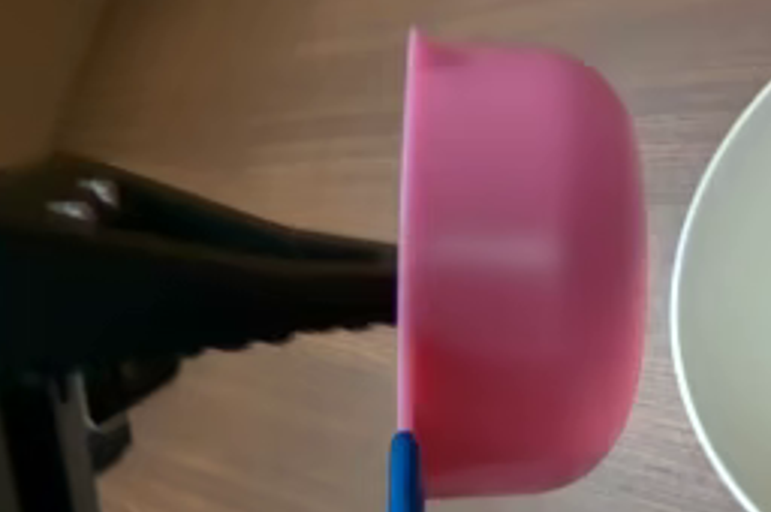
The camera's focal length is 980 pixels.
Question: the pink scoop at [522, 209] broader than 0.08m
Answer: no

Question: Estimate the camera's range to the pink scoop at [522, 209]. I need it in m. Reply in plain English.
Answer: In camera coordinates, the pink scoop at [522, 209] has a depth of 0.122m.

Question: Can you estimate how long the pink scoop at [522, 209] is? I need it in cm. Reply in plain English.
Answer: At its longest, the pink scoop at [522, 209] measures roughly 6.1cm.

